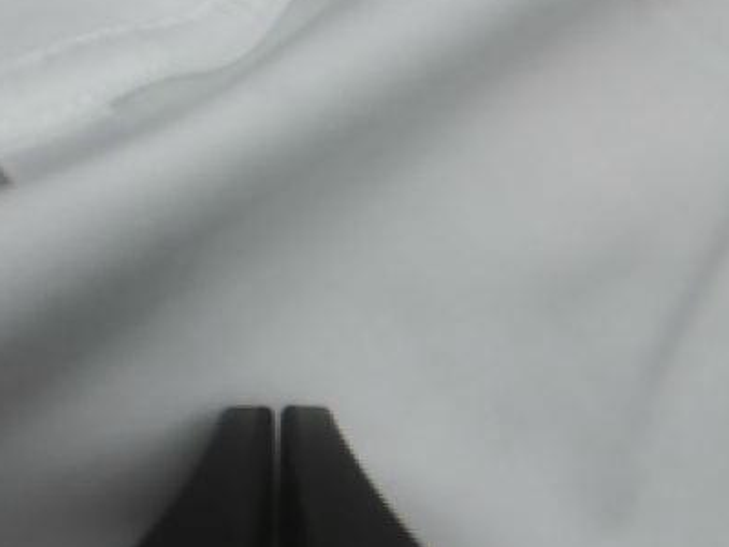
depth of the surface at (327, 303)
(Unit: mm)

132 mm.

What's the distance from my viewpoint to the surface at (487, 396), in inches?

5.7 in.

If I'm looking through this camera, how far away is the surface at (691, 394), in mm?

166 mm.

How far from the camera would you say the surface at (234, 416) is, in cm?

11.2 cm.

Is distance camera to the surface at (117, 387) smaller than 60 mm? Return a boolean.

False

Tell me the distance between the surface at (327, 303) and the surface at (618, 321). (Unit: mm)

55 mm.

